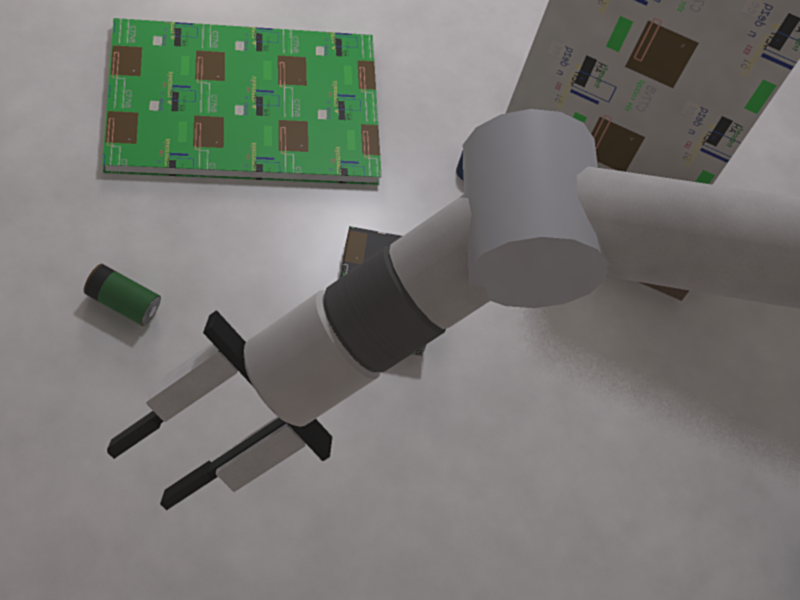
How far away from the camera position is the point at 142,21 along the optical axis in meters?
0.98

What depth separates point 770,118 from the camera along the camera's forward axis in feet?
3.49

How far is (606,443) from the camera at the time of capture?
0.88 metres

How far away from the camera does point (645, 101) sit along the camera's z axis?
2.964 ft

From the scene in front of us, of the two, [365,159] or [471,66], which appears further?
[471,66]

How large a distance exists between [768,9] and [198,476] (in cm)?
48.8

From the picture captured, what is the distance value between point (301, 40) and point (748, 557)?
55.5 cm

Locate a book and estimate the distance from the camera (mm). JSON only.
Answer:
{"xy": [241, 103], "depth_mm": 960}

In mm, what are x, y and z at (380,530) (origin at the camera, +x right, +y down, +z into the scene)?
(-14, 161, 815)

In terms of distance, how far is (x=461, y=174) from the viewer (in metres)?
0.97

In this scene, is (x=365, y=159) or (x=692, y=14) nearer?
(x=692, y=14)

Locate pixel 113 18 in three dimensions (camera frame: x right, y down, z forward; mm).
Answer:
(-241, -237, 982)

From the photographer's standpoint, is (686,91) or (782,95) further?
(782,95)

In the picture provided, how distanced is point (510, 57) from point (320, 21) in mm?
173

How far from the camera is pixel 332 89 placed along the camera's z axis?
3.224ft

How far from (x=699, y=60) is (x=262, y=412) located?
1.340 ft

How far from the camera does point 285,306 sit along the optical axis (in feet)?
2.92

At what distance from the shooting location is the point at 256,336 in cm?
61.7
